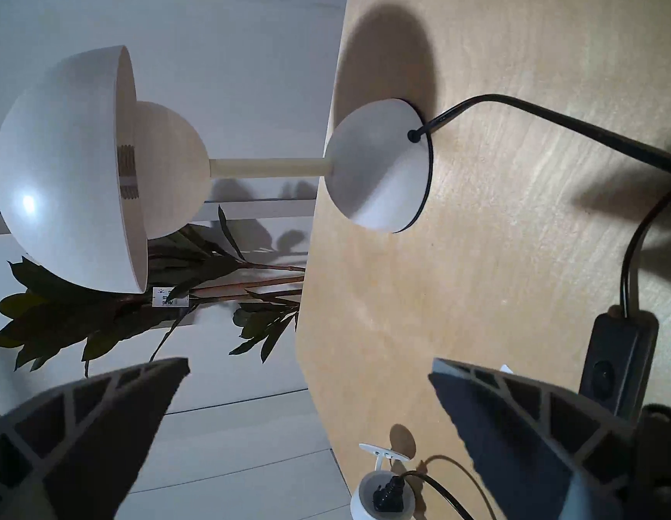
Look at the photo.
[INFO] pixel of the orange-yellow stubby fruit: Not in view.
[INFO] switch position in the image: (619, 363)
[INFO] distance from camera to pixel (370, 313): 40.7 centimeters.
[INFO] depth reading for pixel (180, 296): 131.8 centimeters.
